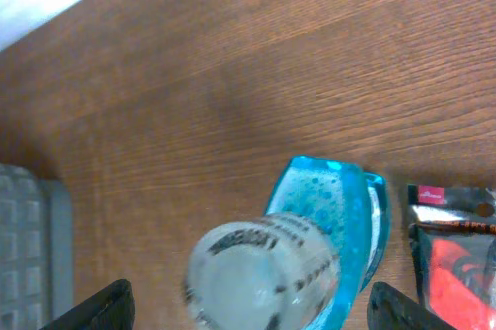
The gap from the gripper tips to the black-and-red pouch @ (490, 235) is around 6.0 inches.
